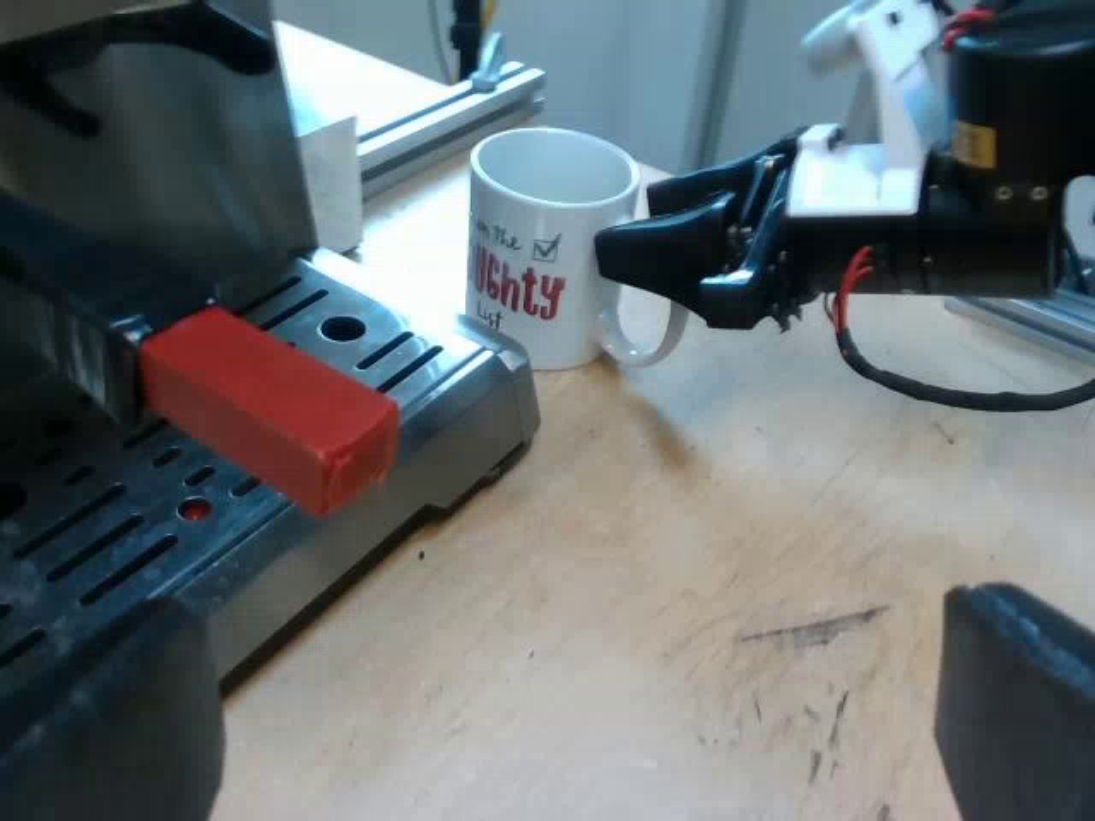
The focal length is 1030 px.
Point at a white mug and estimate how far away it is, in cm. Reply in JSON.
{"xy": [560, 308], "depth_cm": 50.3}
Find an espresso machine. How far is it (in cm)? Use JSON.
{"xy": [230, 426], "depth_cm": 19.0}
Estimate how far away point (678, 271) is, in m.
0.454
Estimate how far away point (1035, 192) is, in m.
0.360
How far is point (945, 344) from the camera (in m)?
0.586
